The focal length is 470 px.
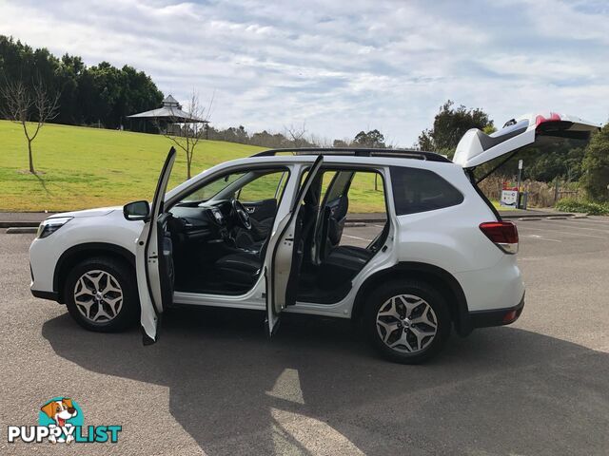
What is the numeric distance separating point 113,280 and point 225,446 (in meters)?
2.09

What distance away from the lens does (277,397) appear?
3264 mm

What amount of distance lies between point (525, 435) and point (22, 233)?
10906 millimetres

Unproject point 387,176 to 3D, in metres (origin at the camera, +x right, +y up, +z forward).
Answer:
(0.71, 0.44, 4.02)

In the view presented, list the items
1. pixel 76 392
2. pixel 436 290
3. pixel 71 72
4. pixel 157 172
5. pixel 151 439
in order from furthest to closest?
pixel 71 72 > pixel 157 172 > pixel 436 290 > pixel 76 392 > pixel 151 439

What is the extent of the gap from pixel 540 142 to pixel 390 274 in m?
1.78

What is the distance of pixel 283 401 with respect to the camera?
3.22 m

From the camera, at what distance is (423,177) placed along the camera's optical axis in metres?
3.98

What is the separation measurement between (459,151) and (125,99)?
75.6 metres

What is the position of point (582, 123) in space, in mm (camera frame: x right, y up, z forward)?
(2228, 834, 3781)

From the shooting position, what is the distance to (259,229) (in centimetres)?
591

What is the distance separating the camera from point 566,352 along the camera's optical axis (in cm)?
439

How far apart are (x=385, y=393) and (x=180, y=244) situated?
90.4 inches

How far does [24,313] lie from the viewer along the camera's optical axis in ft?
15.6

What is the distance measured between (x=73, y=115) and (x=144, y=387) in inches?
2856

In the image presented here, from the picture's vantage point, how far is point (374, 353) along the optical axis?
4074mm

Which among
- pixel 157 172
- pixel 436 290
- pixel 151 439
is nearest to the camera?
pixel 151 439

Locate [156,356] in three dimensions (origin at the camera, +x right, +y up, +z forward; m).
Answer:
(-1.20, -1.05, 3.84)

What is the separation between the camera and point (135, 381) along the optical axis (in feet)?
11.1

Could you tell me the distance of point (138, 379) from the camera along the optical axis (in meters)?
3.43

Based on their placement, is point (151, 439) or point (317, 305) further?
point (317, 305)

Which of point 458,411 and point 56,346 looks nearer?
point 458,411

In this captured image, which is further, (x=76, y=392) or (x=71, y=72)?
(x=71, y=72)
